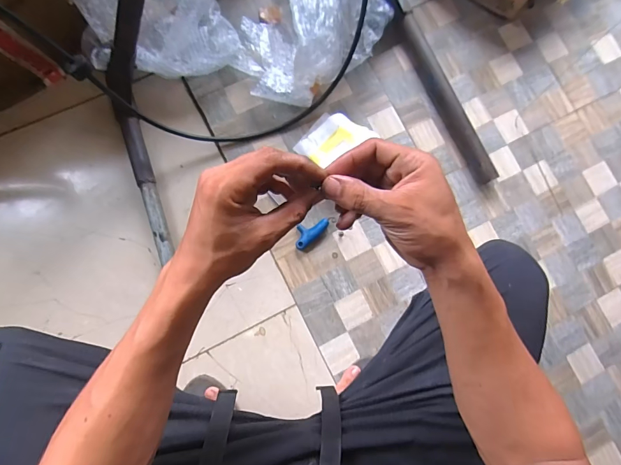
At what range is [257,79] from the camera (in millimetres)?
758

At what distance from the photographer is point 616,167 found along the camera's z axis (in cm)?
85.7

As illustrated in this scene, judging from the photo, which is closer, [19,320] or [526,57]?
[19,320]

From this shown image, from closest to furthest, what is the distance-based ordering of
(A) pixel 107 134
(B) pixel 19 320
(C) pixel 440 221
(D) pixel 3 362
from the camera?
(C) pixel 440 221 < (D) pixel 3 362 < (B) pixel 19 320 < (A) pixel 107 134

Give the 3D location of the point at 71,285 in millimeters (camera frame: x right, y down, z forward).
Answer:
(-485, 107, 737)

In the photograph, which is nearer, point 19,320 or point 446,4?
point 19,320

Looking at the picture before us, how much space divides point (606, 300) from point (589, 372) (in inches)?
6.43

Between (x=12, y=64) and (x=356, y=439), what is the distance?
897 millimetres

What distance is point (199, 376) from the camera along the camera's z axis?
2.359 ft

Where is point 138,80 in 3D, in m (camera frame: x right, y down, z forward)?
(-0.377, -0.333, 0.795)

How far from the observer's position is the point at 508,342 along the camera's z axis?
316 mm

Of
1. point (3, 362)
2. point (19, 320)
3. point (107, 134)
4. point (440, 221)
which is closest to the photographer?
point (440, 221)

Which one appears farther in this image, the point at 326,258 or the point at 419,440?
the point at 326,258

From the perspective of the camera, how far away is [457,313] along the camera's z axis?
12.62 inches

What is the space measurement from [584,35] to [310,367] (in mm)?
1015

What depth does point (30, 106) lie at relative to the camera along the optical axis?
825mm

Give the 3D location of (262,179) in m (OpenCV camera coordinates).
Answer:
(-0.036, -0.039, 0.269)

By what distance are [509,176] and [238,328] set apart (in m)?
0.69

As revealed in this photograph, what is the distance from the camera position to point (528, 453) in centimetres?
31.4

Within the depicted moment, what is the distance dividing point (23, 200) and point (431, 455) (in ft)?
2.82

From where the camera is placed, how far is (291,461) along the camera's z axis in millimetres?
407

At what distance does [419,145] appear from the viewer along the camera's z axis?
0.83 meters

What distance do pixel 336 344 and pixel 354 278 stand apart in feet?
0.47
